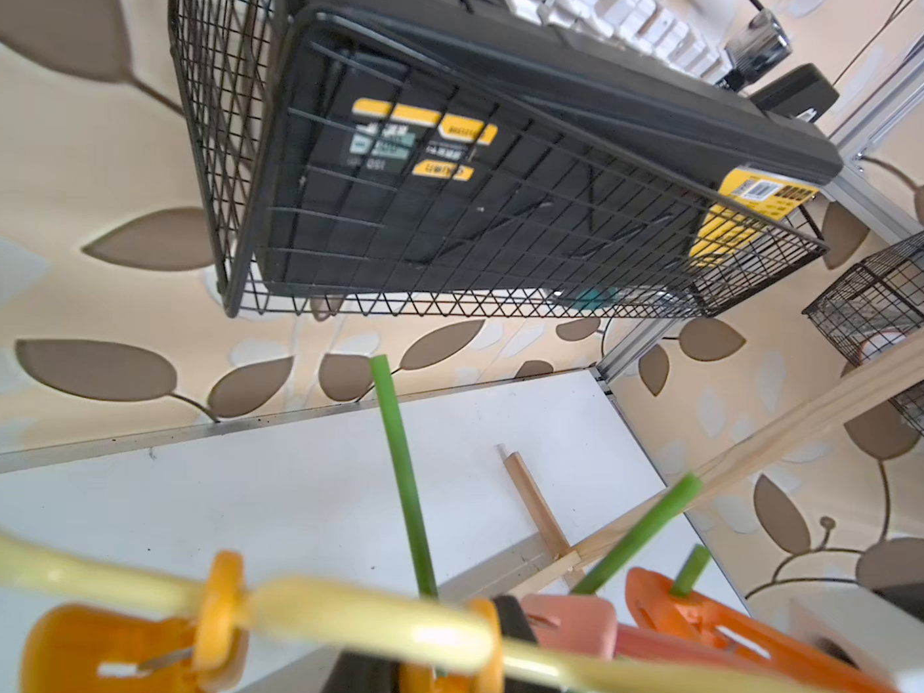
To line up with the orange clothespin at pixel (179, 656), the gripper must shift left.
